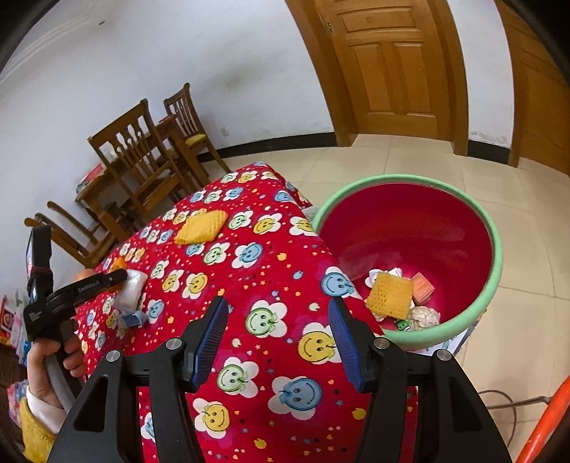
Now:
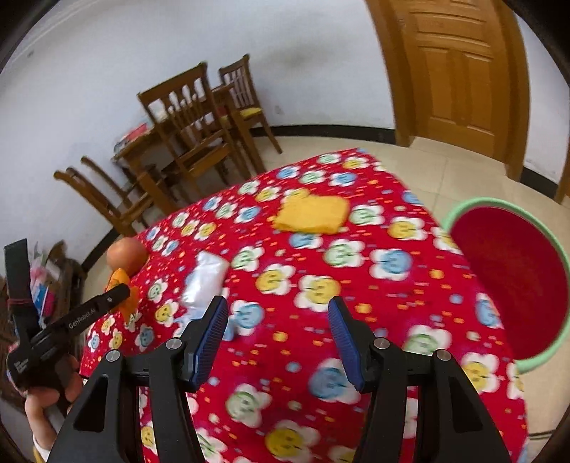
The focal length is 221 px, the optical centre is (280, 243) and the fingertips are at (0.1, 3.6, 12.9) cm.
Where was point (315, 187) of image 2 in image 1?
[211, 205]
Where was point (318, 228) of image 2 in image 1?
[199, 238]
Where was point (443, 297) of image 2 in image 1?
[285, 275]
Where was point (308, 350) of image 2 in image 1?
[184, 326]
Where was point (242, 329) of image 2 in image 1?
[151, 319]
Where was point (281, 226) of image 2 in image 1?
[179, 242]
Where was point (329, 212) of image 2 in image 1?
[209, 224]
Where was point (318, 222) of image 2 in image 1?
[199, 233]
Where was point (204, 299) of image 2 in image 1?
[130, 303]
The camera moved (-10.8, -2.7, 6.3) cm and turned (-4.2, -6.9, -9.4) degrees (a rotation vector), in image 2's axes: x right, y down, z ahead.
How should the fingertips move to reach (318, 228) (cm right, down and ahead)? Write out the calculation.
Same point in image 1: (199, 238)
Lens distortion: small
With the camera's turn undone = (199, 238) rotated by (4.2, 6.9, 9.4) degrees = (231, 212)
Parallax in x = 231 - 318 = -87 px
Pixels from centre = 231 - 280 = -49 px
Depth = (focal length * move right - pixels from centre * move ahead) / parallax = (221 * (-10.8) - (-49) * 6.3) / (-87) = (-2386.8 - (-308.7)) / (-87) = -2078.1 / (-87) = 23.9 cm
Right of the camera = (x - centre x) * depth / focal length = (318 - 280) * 23.9 / 221 = 4.1 cm
Down from the camera = (y - centre y) * depth / focal length = (228 - 243) * 23.9 / 221 = -1.6 cm
From the fingertips = (right, down, depth) - fingertips = (4.1, -1.6, 23.9) - (0.1, 3.6, 12.9) = (4.0, -5.2, 11.0) cm
If I closed now, would that point be between the fingertips? no
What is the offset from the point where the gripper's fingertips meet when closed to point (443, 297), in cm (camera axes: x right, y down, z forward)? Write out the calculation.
Same point in image 1: (285, 275)
Lens distortion: too large to triangulate
Depth by eye ≈ 14.0 cm
Right of the camera ≈ 13.4 cm
Down from the camera ≈ 4.4 cm
From the fingertips = (right, down, depth) - fingertips = (13.4, 4.4, 14.0) - (0.1, 3.6, 12.9) = (13.3, 0.8, 1.1) cm
If I closed now, would that point be between the fingertips? no
